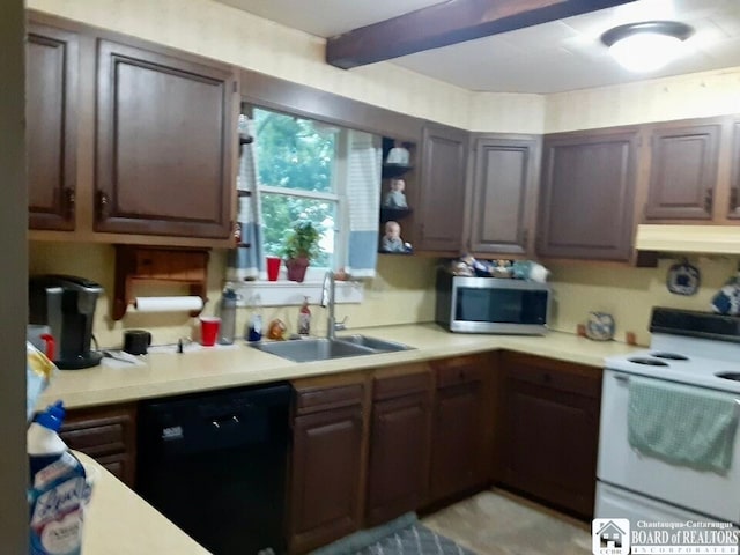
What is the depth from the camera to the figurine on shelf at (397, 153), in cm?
337.1
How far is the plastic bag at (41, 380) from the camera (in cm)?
74.1
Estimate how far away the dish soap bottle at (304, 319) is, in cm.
314.8
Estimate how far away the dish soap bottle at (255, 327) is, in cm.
291.4
